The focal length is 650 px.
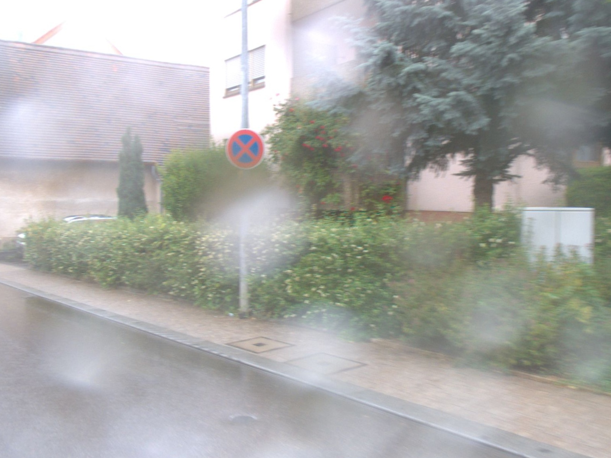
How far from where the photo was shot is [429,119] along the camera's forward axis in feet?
29.9

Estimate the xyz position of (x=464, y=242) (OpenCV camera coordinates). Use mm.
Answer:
(1861, 146, 7567)

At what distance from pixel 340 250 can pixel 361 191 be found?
949cm

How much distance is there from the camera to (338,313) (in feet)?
27.5

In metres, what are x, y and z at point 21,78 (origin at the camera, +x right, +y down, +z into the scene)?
(-12.84, -6.47, 29.48)

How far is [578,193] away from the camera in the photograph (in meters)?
13.9

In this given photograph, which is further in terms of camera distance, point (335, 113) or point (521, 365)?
point (335, 113)

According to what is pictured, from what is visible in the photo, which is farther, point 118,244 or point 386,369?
point 118,244

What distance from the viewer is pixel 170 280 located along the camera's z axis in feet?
41.4

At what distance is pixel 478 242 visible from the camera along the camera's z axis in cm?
757

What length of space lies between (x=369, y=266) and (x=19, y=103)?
25.2 metres

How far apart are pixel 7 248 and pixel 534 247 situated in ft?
80.5

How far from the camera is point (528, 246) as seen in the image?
732cm

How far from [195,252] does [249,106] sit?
11728 mm

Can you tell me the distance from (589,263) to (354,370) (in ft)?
9.74

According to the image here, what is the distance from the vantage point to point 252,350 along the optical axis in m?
7.83

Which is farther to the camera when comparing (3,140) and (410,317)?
(3,140)

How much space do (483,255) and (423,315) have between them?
3.77ft

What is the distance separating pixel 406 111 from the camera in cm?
941

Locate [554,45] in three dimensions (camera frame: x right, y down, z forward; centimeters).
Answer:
(295, -207, 761)

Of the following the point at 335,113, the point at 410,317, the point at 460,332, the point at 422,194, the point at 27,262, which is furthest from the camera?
the point at 27,262

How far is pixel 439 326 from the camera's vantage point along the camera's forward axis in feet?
23.0

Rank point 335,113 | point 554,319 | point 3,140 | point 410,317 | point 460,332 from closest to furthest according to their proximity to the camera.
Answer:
point 554,319 < point 460,332 < point 410,317 < point 335,113 < point 3,140
